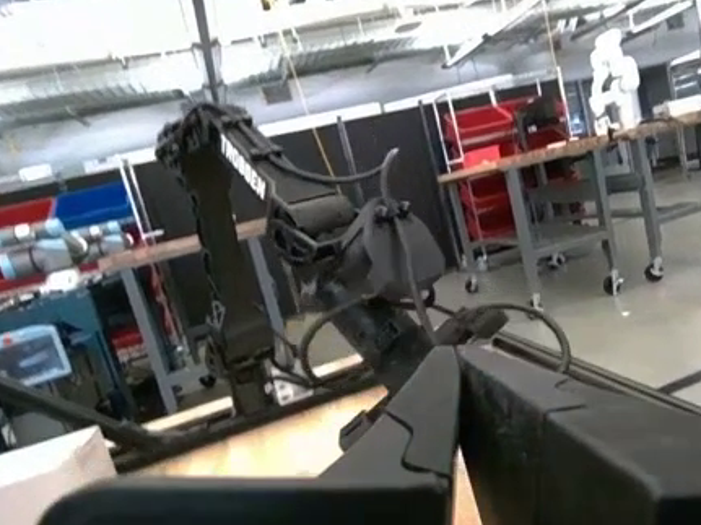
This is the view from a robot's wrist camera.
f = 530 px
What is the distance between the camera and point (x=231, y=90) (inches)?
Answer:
187.0 in
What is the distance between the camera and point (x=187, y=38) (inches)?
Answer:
164.8 in
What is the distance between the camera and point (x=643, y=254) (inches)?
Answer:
139.6 in
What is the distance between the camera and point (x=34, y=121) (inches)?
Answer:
186.8 in
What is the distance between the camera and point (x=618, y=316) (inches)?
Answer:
108.7 in
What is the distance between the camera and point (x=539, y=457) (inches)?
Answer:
2.4 in
